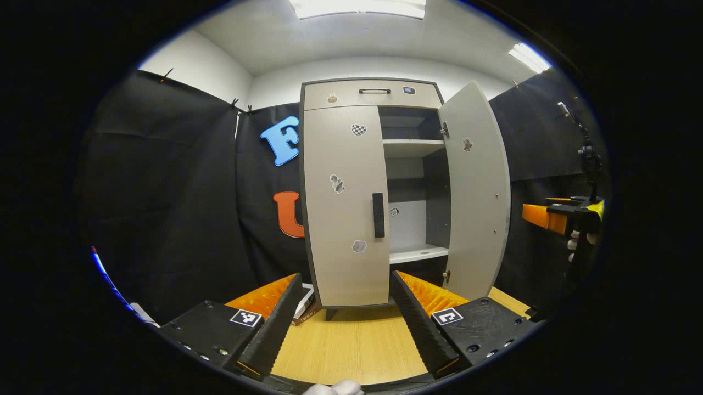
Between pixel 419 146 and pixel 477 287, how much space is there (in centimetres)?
57.3

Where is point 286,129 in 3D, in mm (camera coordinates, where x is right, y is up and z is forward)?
(-401, 511, 990)

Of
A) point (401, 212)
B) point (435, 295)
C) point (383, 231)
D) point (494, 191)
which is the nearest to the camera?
point (435, 295)

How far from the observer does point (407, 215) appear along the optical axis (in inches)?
31.29

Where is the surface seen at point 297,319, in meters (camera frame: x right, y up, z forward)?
(-0.216, -0.565, 0.548)

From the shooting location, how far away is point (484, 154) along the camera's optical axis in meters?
0.341

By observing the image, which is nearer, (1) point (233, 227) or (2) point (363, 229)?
(2) point (363, 229)

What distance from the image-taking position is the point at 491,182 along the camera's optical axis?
1.085 feet

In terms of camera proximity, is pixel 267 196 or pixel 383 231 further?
pixel 267 196

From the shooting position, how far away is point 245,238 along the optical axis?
982mm

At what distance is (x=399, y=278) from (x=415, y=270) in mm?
641

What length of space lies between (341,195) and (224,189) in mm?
754

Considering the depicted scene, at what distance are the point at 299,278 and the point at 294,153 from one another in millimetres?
983

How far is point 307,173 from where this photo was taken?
51.3cm

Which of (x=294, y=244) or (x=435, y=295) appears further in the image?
(x=294, y=244)

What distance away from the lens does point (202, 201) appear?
66.3 centimetres

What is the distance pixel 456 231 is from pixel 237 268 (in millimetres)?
1137

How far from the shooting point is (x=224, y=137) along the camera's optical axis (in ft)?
2.601

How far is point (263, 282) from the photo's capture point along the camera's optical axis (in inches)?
39.77

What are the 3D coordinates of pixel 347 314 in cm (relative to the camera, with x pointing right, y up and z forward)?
(-0.6, -57.0, 61.8)

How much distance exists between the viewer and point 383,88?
511 millimetres

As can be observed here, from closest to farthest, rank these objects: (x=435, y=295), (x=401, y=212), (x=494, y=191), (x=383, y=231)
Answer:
(x=435, y=295), (x=494, y=191), (x=383, y=231), (x=401, y=212)

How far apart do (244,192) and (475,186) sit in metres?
1.163
